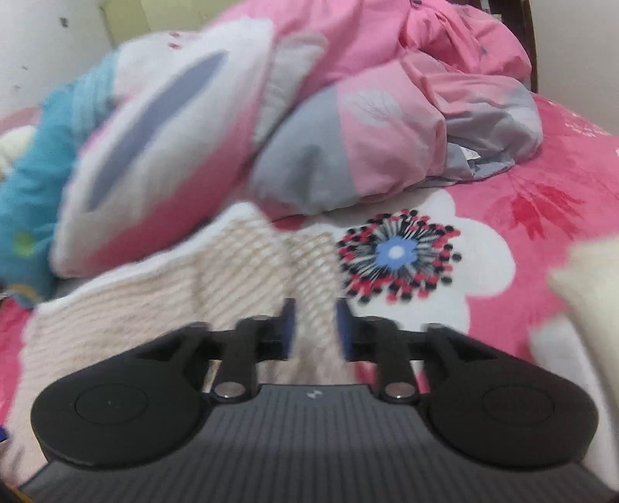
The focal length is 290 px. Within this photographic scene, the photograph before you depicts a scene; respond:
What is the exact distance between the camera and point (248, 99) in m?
0.294

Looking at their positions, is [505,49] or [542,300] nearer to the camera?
[542,300]

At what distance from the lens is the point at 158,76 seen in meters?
0.278

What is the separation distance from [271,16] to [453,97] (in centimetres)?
28.2

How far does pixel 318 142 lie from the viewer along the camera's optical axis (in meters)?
0.272

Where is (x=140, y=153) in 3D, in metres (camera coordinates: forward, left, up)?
(0.270, 0.194, 0.103)

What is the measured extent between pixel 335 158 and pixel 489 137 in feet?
0.701

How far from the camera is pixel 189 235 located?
1.187 feet

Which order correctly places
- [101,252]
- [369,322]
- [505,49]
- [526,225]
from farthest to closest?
[505,49] → [101,252] → [526,225] → [369,322]

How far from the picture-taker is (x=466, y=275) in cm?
21.0

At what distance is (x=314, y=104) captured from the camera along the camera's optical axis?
0.926 feet

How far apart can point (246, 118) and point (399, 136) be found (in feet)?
0.552

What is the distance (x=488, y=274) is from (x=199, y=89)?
344 mm

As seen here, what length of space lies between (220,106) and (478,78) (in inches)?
16.19

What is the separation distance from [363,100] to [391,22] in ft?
1.136

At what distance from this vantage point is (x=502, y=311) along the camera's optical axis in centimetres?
17.4

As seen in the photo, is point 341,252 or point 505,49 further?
point 505,49

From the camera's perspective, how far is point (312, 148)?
275mm

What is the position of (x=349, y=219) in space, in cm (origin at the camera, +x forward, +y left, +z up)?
(30.9, -3.7, 2.9)

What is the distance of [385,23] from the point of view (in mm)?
419

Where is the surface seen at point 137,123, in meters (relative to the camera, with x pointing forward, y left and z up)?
(0.268, 0.205, 0.141)

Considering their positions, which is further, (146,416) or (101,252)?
(101,252)

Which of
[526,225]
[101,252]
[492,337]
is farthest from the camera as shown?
[101,252]
